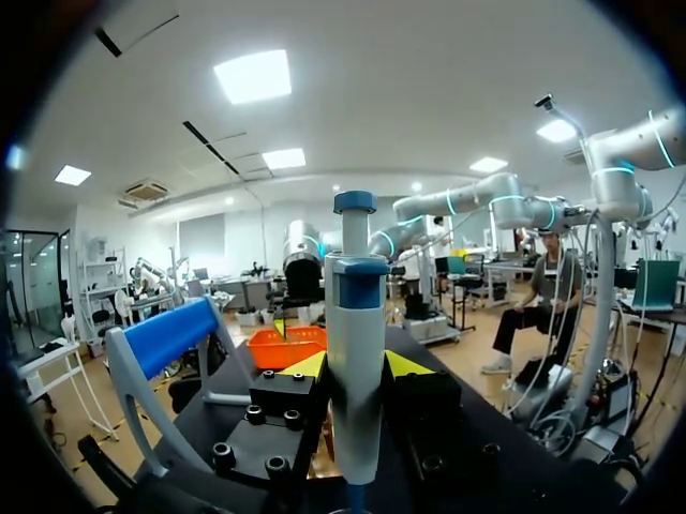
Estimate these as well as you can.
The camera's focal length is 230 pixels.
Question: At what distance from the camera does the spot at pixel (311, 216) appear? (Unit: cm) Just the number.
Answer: 544.2

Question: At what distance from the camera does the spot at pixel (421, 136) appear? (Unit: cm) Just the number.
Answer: 270.6

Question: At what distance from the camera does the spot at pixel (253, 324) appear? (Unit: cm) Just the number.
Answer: 366.4

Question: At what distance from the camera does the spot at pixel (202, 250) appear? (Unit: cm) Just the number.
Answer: 515.9

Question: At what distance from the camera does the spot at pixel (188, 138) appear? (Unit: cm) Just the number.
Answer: 176.9

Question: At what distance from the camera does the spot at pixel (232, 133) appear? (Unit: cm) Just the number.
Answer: 201.7

